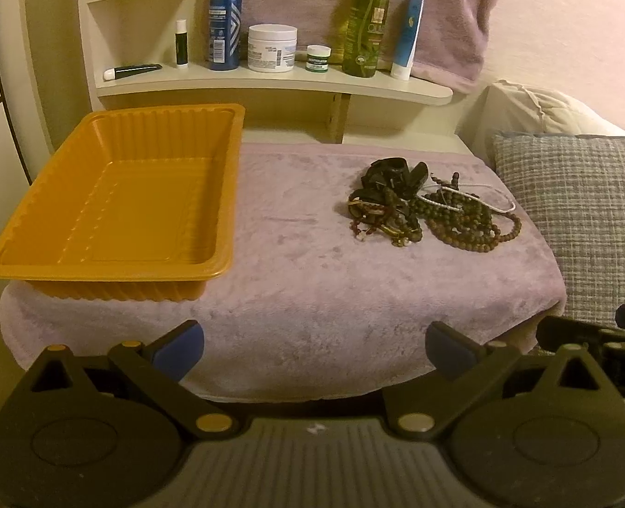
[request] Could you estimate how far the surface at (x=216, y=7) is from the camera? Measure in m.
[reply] ~0.323 metres
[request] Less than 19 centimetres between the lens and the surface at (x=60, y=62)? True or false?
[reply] false
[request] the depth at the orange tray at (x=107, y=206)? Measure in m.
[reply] ~0.327 metres
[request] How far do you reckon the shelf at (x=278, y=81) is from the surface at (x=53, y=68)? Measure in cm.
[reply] ~38.7 centimetres
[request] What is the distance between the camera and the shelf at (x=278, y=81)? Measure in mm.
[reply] ~376 millimetres
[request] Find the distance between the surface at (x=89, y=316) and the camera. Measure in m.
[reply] ~0.254 metres
